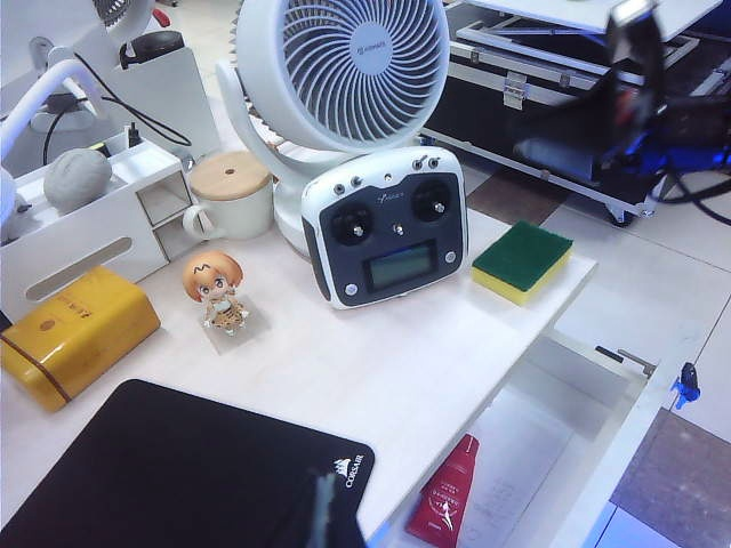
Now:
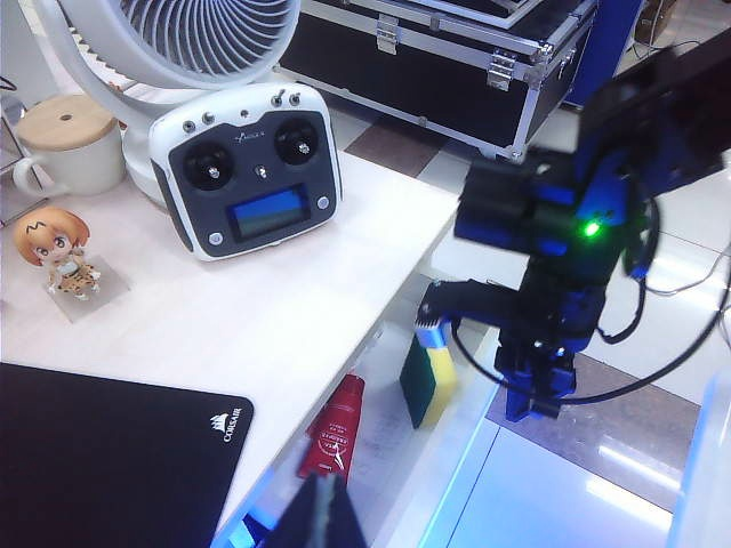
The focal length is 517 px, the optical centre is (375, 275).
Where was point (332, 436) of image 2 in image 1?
[443, 495]
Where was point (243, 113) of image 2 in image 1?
[387, 176]
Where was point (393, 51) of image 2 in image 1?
[519, 107]
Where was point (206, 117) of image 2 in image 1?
[354, 180]
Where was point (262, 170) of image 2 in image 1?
[399, 228]
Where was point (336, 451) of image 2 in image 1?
[446, 511]
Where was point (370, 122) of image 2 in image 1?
[489, 174]
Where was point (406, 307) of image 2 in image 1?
[528, 371]
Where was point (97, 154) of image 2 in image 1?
[252, 204]
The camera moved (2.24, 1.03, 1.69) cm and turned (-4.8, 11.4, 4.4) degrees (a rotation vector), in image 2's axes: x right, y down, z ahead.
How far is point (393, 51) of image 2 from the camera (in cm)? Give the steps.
Same point in image 1: (519, 107)
Lens distortion: small
Without the rotation = (519, 107) rotated by (4.8, -11.4, -4.4) degrees = (401, 57)
Shift in x = 401 − 393 = 8 px, too small to triangulate
Depth by eye ≈ 179.8 cm
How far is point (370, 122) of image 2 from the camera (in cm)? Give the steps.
Same point in image 1: (489, 174)
Lens distortion: small
Without the rotation = (489, 174) rotated by (4.8, -11.4, -4.4) degrees = (376, 126)
Shift in x = 376 − 370 = 6 px, too small to triangulate
Depth by eye ≈ 211.9 cm
